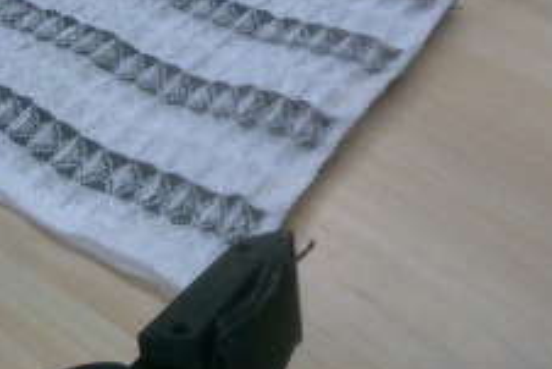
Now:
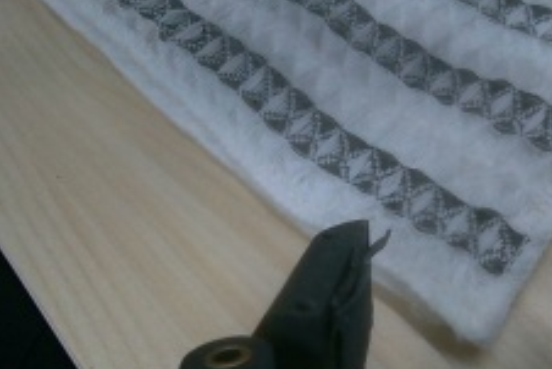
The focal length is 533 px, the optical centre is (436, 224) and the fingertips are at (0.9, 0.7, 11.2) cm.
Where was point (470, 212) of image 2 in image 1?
[222, 201]
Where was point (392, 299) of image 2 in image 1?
[146, 284]
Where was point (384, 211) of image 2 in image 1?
[144, 213]
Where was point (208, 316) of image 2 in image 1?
out of view
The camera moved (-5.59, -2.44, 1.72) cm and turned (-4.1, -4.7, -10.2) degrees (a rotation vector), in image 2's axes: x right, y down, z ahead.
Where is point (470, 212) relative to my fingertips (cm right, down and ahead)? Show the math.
In image 1: (222, 201)
Lens distortion: small
Corrected for the turn = (222, 201) rotated by (4.1, 4.7, 10.2) degrees = (280, 131)
Disparity in x = 280 - 470 = -190 px
Pixels from centre = 280 - 436 = -156 px
Depth = (focal length · move right - pixels from centre · move ahead) / disparity = (533 · (-5.59) - (-156) · 1.72) / (-190) = (-2979.47 - (-268.32)) / (-190) = -2711.15 / (-190) = 14.3 cm
Right of the camera = (x - centre x) · depth / focal length = (470 - 436) · 14.3 / 533 = 0.9 cm
Down from the camera = (y - centre y) · depth / focal length = (212 - 224) · 14.3 / 533 = -0.3 cm
Offset = (right, down, depth) - fingertips = (0.9, -0.3, 14.3) - (0.9, 0.7, 11.2) = (0.0, -1.0, 3.1) cm
Between the fingers? no
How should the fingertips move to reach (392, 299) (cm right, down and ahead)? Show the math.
In image 1: (146, 284)
Lens distortion: small
Corrected for the turn = (146, 284) rotated by (4.1, 4.7, 10.2) degrees = (198, 198)
Disparity in x = 198 - 392 = -194 px
Pixels from centre = 198 - 436 = -238 px
Depth = (focal length · move right - pixels from centre · move ahead) / disparity = (533 · (-5.59) - (-238) · 1.72) / (-194) = (-2979.47 - (-409.36)) / (-194) = -2570.11 / (-194) = 13.2 cm
Right of the camera = (x - centre x) · depth / focal length = (392 - 436) · 13.2 / 533 = -1.1 cm
Down from the camera = (y - centre y) · depth / focal length = (299 - 224) · 13.2 / 533 = 1.9 cm
Offset = (right, down, depth) - fingertips = (-1.1, 1.9, 13.2) - (0.9, 0.7, 11.2) = (-2.0, 1.2, 2.0) cm
Between the fingers? no
